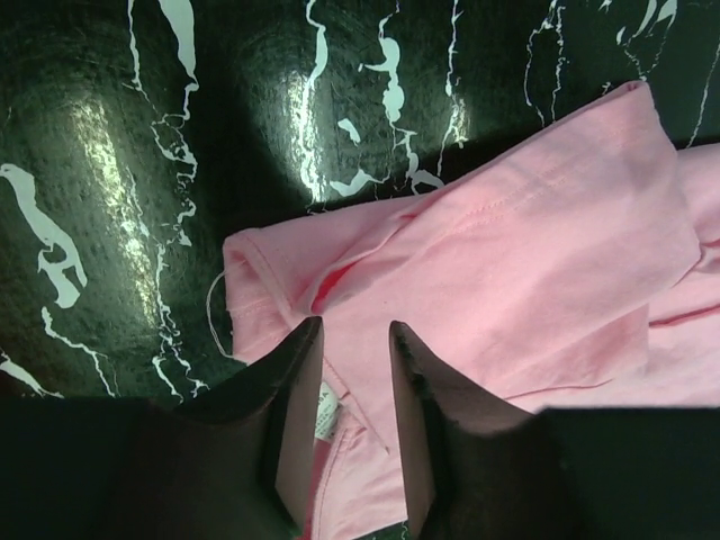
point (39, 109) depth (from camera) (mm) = 129
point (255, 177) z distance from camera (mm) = 159
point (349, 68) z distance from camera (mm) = 152
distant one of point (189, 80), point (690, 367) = point (690, 367)
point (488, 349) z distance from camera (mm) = 218
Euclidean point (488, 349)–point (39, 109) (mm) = 202
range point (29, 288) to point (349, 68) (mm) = 136
